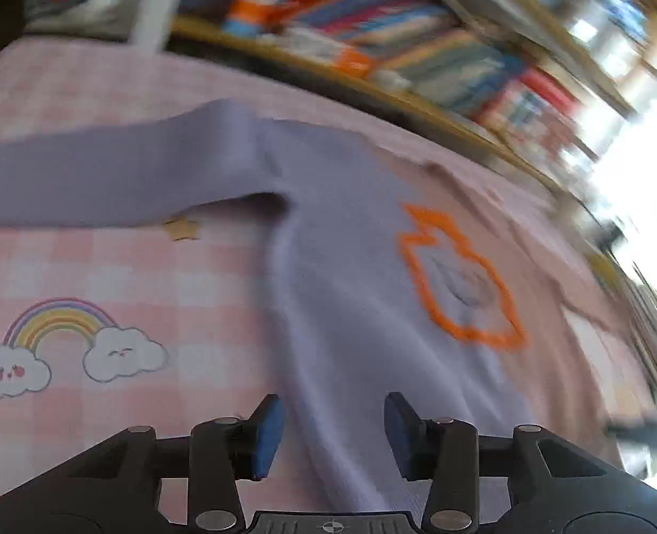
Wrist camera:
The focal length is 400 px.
the spot at (587, 110) vs the spot at (62, 151), which is further away
Answer in JSON. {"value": "spot at (587, 110)"}
Please report the distance between the lens and the spot at (475, 413). Use inches. Answer in JSON. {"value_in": 10.4}
Find the real distance, not the image one, between the spot at (587, 110) and the spot at (62, 170). Use inches. Answer in JSON. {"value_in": 40.0}
What's the distance to the spot at (617, 511) from the camera position? Use inches. Answer in JSON. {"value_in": 1.9}
What's the distance from my viewpoint to the spot at (499, 106)? Use inches. Answer in JSON. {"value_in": 28.4}
What is the distance between the spot at (177, 121) and the spot at (499, 106), measured point to point? Use inches. Answer in JSON. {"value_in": 25.4}
Estimate the distance from the camera to the spot at (177, 121). Use inches. Answer in JSON. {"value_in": 13.5}
distance camera the spot at (62, 170)
Use inches. Answer in JSON. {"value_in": 9.9}
